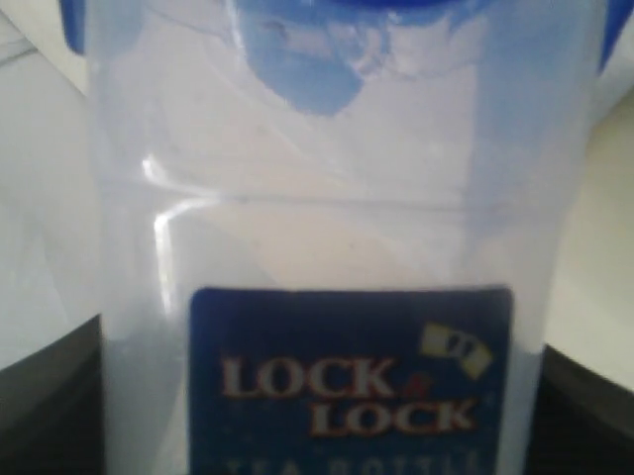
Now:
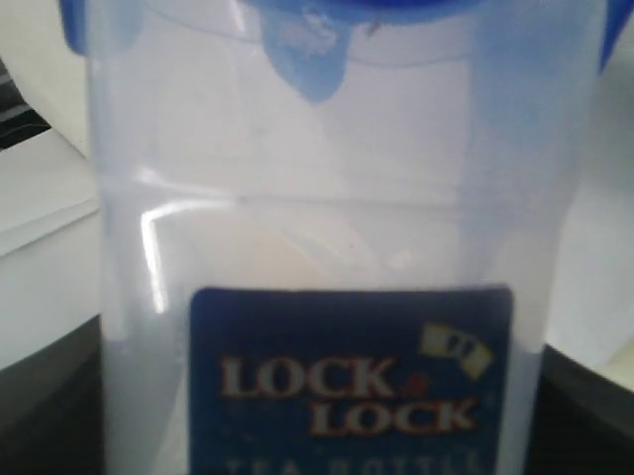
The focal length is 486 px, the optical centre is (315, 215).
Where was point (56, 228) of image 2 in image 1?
out of view
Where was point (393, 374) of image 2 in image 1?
on the gripper
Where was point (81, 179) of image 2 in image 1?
out of view
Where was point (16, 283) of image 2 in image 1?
out of view
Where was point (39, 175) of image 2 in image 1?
out of view
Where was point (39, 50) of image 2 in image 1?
out of view
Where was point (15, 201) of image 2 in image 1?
out of view
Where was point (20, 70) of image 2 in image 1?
out of view
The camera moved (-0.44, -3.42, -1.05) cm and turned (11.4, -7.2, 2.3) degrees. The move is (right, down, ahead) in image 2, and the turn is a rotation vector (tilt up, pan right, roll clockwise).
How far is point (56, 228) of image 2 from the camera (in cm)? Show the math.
Same point in image 1: out of view, so can't triangulate
Depth by eye ≈ 58.0 cm
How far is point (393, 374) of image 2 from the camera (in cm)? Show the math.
Same point in image 1: it moves with the camera, so can't triangulate
Depth by eye ≈ 7.1 cm
